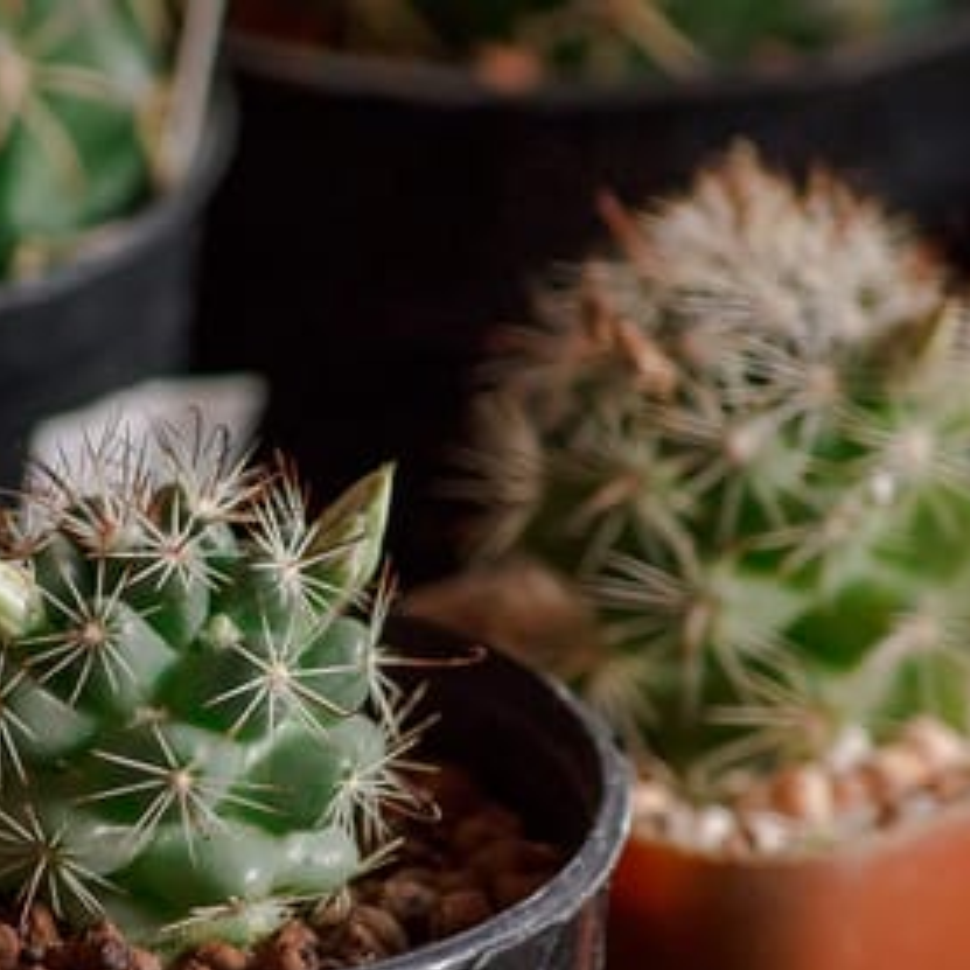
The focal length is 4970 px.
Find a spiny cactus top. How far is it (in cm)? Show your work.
Position in the image: (765, 477)
Edges: (667, 204), (863, 730)
Size in the image = √((863 − 667)² + (730 − 204)²) = 561 px
Real size ≈ 4.6 cm
Depth = focal length × real size ÷ size in the image = 4970 × 4.6 ÷ 561 = 40.8 cm
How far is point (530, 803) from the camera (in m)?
0.373
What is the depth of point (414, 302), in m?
0.477
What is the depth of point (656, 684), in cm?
41.0
